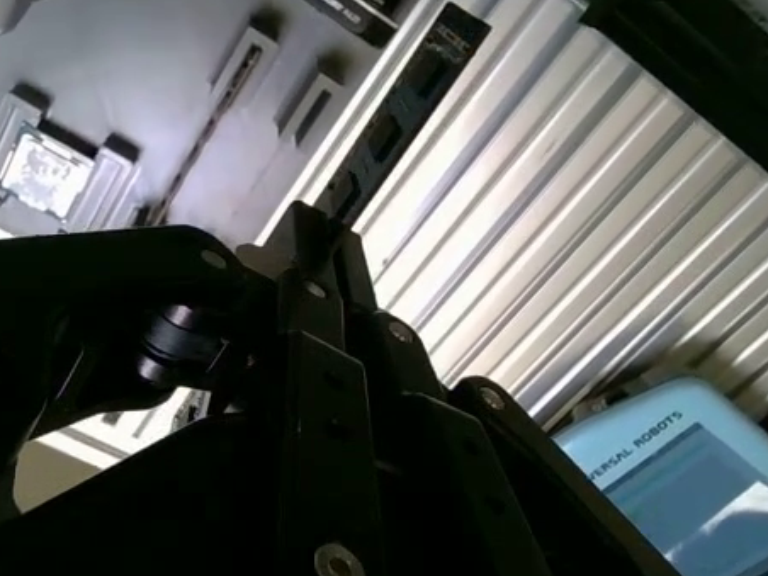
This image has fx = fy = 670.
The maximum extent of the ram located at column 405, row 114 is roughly 5.2 centimetres.
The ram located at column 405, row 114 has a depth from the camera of 14.7 centimetres.
